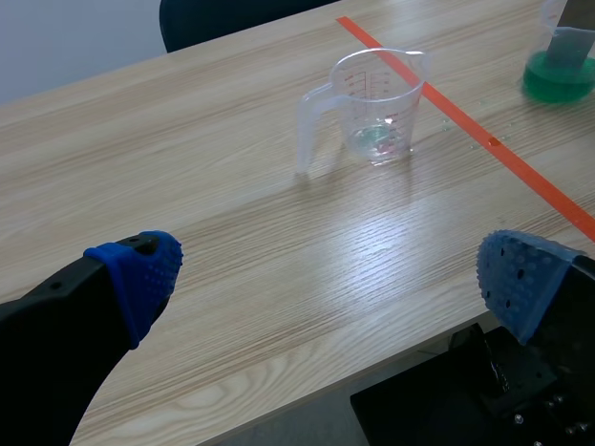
Between pixel (159,362) and pixel (536,259), the one that comes first in depth is pixel (536,259).
Between pixel (158,165) and pixel (438,23), the one more in the foreground is pixel (158,165).
Comparing pixel (520,159) with pixel (429,17), the object at greater depth is pixel (429,17).
